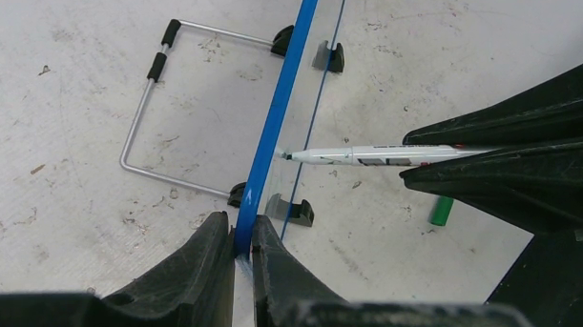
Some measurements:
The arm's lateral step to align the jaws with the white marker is 6 centimeters to the right.
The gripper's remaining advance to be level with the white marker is 5 centimeters.
